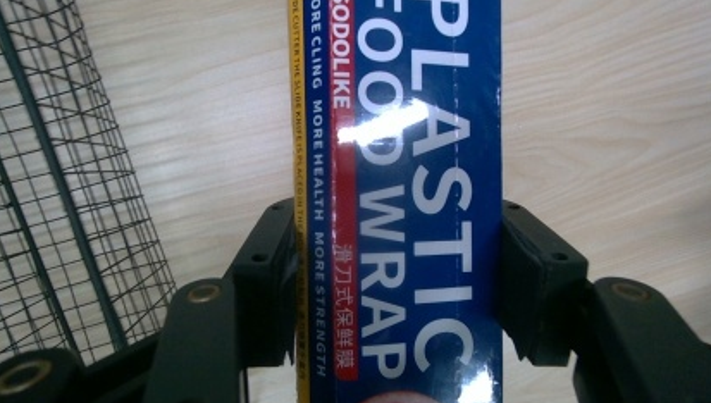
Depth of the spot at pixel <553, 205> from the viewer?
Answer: 28.7 centimetres
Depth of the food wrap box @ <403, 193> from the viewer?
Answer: 8.0 centimetres
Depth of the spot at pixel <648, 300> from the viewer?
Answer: 6.5 centimetres
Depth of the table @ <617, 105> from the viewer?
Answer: 28.6 centimetres
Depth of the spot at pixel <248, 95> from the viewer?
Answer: 24.7 centimetres
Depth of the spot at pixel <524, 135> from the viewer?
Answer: 27.8 centimetres
